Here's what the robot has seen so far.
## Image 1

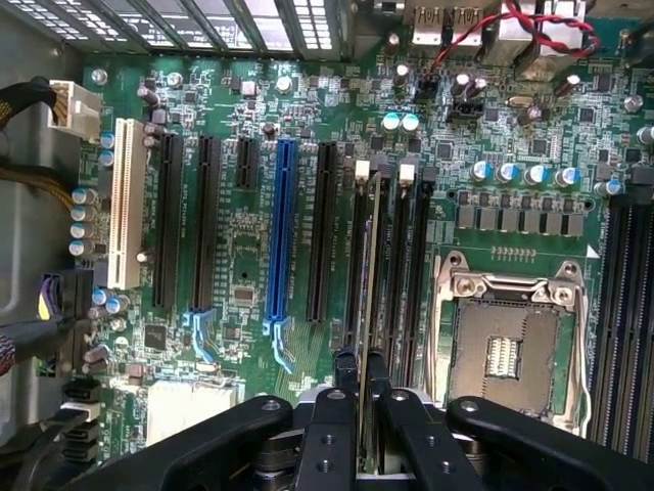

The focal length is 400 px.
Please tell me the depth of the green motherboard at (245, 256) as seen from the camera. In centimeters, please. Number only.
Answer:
21.2
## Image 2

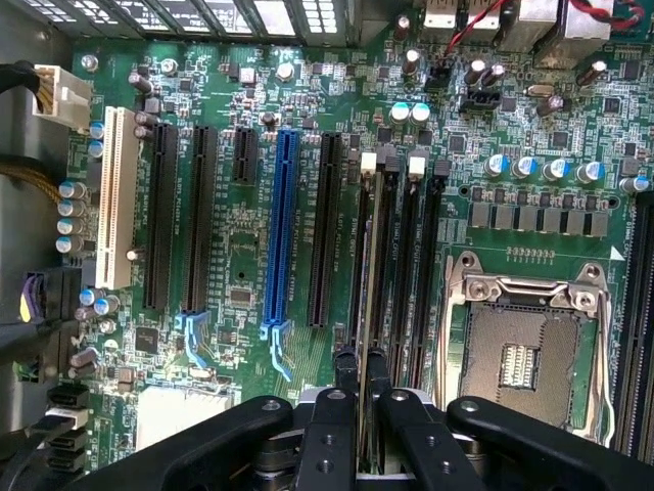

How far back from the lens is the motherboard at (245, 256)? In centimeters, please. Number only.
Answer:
19.8
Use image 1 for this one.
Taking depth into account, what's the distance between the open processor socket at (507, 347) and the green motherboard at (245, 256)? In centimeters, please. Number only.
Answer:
14.1
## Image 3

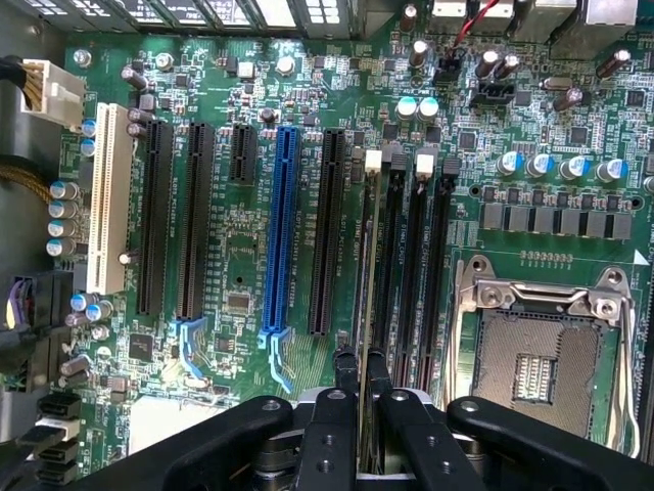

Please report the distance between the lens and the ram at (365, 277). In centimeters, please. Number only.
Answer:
18.0
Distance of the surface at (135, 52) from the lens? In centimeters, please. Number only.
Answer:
19.0
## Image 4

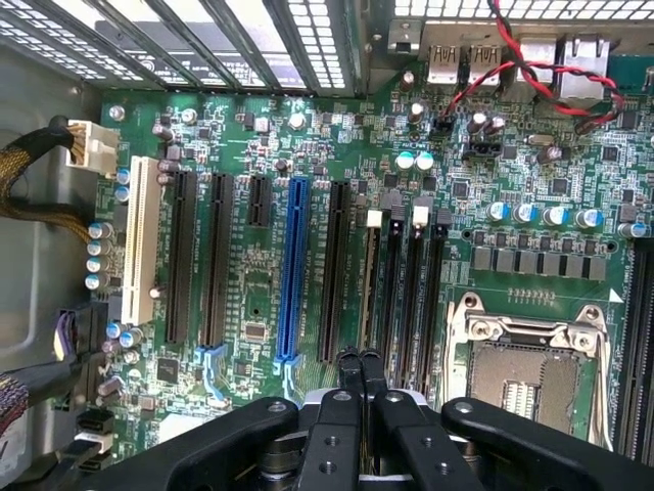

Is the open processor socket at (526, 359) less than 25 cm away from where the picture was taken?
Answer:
yes
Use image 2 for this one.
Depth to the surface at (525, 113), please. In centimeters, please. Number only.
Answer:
18.3
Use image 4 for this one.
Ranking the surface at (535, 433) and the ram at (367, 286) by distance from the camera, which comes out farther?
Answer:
ram at (367, 286)
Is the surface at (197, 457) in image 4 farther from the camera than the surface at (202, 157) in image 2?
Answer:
no
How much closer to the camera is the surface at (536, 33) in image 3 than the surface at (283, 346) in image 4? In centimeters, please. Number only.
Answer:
3.8
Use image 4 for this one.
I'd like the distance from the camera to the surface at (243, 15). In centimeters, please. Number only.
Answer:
13.5
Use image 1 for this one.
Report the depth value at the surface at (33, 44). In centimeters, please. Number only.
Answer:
19.1
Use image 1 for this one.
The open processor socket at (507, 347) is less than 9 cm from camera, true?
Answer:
no
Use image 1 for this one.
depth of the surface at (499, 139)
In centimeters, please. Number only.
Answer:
19.8
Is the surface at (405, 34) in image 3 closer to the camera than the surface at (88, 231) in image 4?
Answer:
yes
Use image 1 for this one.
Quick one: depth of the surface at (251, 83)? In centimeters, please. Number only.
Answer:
20.6
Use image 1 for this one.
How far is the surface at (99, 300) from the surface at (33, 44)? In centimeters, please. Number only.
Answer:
12.8
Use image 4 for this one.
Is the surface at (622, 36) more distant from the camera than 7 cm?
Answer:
yes
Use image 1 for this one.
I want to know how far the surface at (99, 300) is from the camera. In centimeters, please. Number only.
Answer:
21.1
